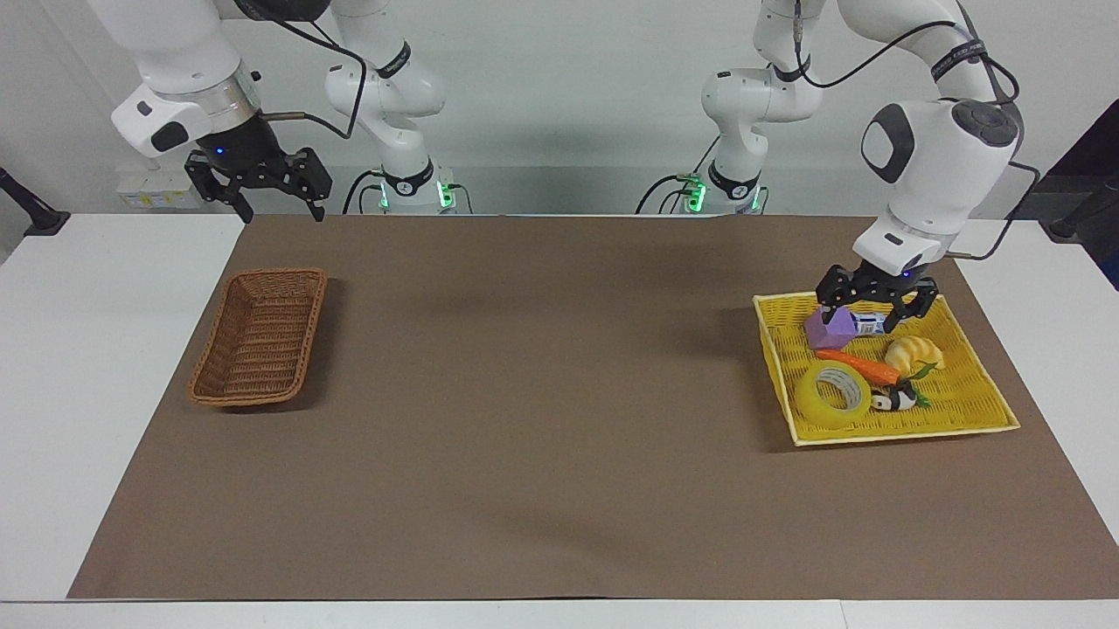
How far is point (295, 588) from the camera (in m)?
0.784
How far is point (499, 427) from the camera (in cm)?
93.7
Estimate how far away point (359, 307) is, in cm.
108.7
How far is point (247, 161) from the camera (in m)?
0.573
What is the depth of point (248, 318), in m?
1.044
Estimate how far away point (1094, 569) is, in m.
0.820
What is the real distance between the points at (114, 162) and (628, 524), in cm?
210.2
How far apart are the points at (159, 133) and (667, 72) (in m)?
1.443
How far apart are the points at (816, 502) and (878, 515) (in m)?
0.096
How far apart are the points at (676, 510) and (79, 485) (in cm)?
96.1
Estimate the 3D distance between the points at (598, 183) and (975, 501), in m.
1.448
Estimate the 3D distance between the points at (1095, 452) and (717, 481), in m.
0.674
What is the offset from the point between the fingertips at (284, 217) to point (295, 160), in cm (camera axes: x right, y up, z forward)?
5.6, 5.0, -8.4
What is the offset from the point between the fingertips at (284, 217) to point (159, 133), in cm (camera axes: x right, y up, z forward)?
-1.4, 4.2, -19.9
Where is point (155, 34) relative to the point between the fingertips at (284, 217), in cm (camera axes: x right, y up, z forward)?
2.1, 10.6, -25.1
